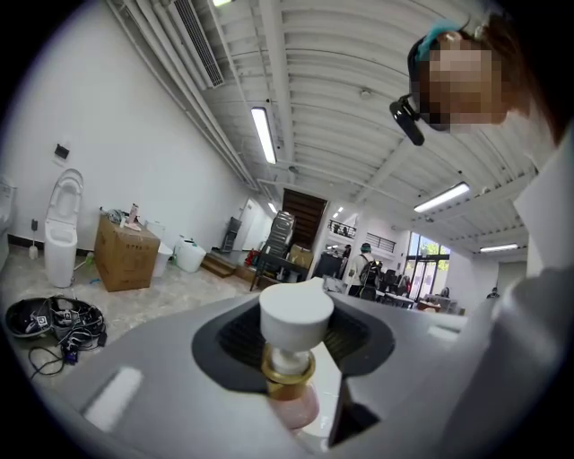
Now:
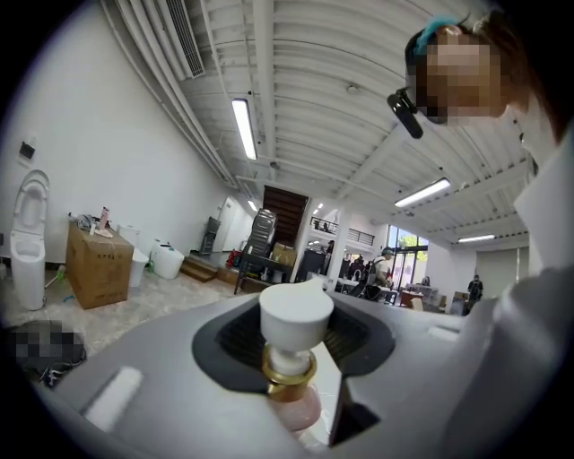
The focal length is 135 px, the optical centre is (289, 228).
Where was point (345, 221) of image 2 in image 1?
[363, 226]
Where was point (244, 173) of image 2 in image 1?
[264, 176]
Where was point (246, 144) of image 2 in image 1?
[265, 149]
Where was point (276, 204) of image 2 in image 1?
[296, 207]
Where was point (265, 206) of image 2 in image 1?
[284, 208]
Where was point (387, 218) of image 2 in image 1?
[407, 224]
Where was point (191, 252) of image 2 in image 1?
[212, 249]
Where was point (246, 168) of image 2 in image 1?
[266, 172]
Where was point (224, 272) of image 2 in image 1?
[242, 269]
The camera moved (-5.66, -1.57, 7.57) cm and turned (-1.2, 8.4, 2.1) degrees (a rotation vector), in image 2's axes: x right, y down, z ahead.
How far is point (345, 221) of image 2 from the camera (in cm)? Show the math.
Same point in image 1: (363, 226)
Lens distortion: small
Corrected for the turn = (363, 226) rotated by (1.2, -8.4, -2.1) degrees = (339, 221)
Disparity in x = 339 - 345 = -6 px, too small to triangulate
Depth ≈ 322.7 cm
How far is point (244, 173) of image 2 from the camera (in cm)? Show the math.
Same point in image 1: (264, 176)
Lens distortion: small
Corrected for the turn = (264, 176) rotated by (1.2, -8.4, -2.1) degrees = (240, 172)
Disparity in x = 240 - 244 = -4 px, too small to triangulate
Depth ≈ 354.4 cm
